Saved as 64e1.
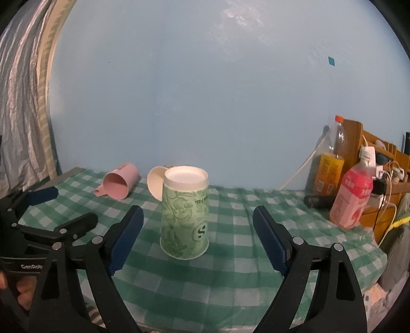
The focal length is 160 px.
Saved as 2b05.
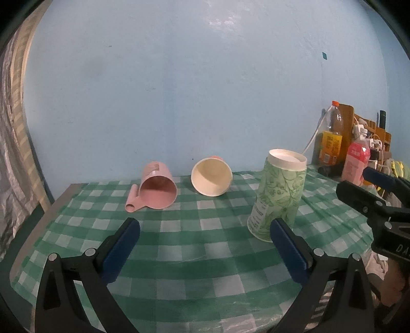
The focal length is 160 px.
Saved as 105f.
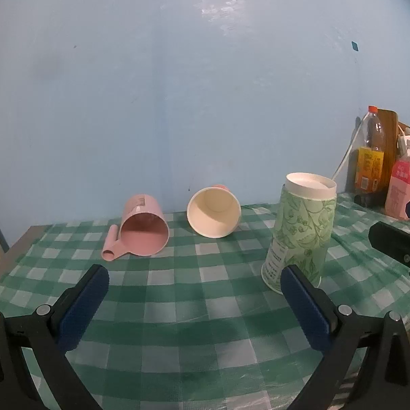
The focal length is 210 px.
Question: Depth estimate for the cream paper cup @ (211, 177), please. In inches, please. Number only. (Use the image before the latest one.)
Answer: 14.9

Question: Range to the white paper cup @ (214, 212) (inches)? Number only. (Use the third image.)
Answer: 15.1

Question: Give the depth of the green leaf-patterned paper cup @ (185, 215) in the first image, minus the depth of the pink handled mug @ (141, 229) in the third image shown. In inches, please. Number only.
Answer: -6.7

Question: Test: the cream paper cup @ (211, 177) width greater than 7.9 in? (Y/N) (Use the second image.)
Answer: N

